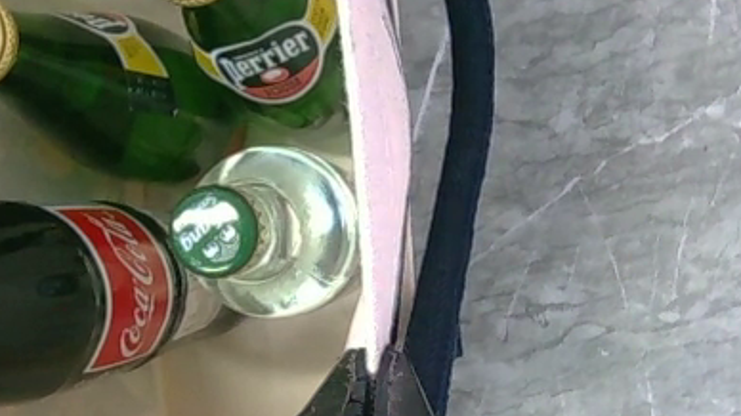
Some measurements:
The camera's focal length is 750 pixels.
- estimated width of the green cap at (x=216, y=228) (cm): 2.5
